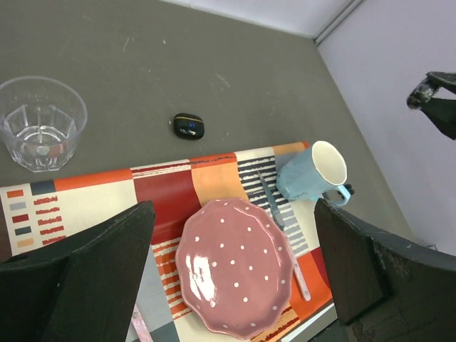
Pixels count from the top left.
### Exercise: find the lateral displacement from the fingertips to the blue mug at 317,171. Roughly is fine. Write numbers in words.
Right one hundred thirty-two millimetres.

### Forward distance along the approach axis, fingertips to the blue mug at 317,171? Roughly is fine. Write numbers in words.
Two hundred three millimetres.

